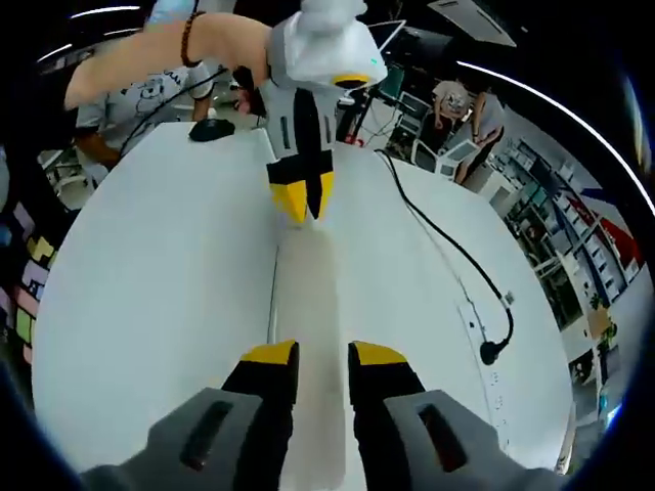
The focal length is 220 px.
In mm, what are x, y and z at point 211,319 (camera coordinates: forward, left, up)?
(162, 98, -65)

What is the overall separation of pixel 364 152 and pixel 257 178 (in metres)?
0.321

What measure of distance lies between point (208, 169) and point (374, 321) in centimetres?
31.6

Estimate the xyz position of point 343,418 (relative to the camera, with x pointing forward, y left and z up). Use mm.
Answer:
(138, -16, -146)

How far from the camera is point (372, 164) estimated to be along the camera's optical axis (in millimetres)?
476

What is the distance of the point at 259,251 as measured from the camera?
0.742 feet

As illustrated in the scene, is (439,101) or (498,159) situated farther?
(498,159)

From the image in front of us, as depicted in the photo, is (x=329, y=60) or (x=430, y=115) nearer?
(x=329, y=60)

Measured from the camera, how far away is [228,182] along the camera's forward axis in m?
0.283

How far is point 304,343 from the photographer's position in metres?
0.177

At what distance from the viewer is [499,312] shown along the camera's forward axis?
28.7cm

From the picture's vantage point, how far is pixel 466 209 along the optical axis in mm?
529

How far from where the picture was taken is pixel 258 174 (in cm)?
31.6

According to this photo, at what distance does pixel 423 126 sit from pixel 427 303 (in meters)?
2.612

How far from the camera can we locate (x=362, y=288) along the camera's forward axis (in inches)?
9.29

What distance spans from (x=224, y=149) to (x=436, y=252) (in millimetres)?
415

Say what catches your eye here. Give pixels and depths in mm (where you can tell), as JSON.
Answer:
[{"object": "bead bracelet", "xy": [186, 33]}, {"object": "case", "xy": [305, 297], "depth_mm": 208}, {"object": "cable", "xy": [465, 254]}]

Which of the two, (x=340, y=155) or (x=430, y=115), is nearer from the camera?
(x=340, y=155)
